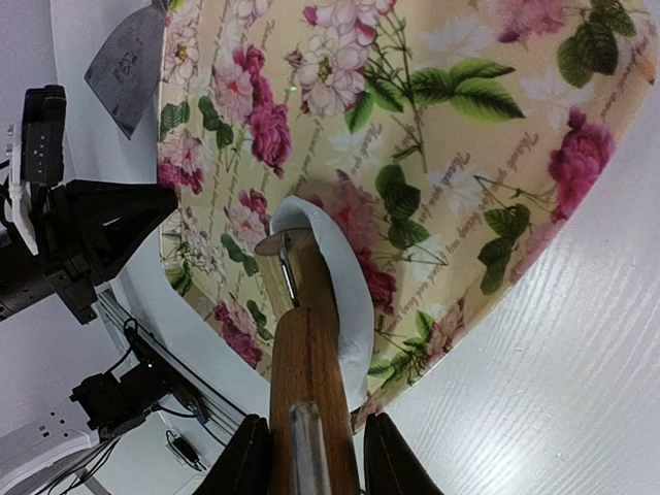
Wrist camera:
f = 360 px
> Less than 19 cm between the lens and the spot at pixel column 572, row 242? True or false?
True
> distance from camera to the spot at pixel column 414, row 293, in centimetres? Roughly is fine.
The depth is 16 cm.
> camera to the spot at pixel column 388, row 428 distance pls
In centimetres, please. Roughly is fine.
Depth: 8 cm.
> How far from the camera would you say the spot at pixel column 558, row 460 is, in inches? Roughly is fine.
About 6 in from the camera.
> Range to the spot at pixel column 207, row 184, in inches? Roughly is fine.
The camera is 9 in from the spot at pixel column 207, row 184.
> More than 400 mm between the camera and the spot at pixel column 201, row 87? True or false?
False
